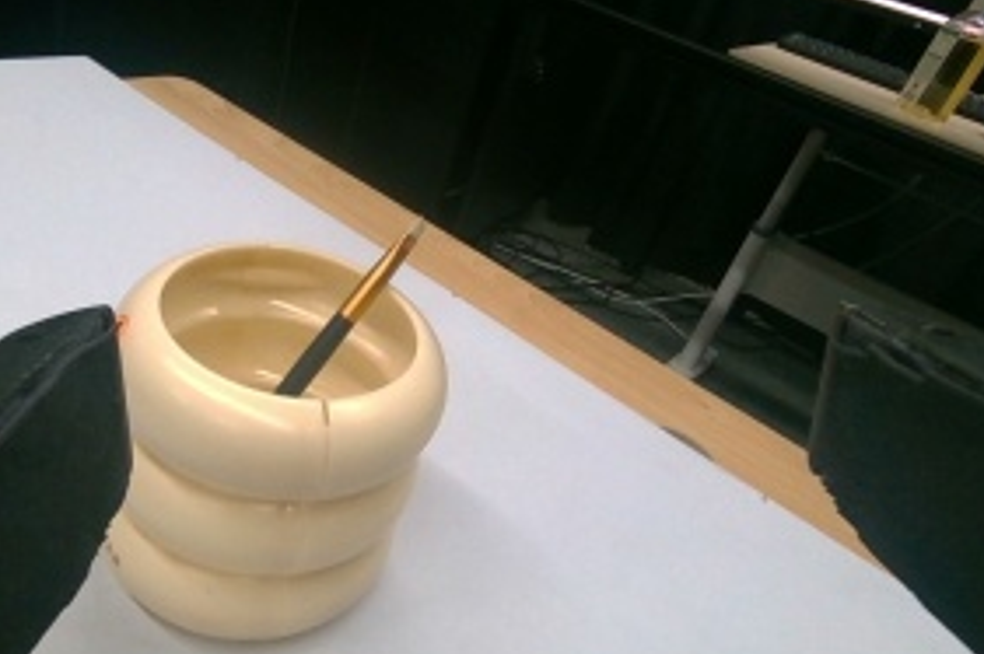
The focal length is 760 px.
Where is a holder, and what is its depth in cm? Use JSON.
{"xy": [274, 435], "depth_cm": 19.6}
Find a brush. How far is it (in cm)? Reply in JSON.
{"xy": [348, 316], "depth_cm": 25.1}
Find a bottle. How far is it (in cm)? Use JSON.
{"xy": [954, 54], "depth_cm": 104.6}
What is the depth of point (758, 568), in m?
0.34
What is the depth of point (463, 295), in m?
0.50
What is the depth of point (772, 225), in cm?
152.5
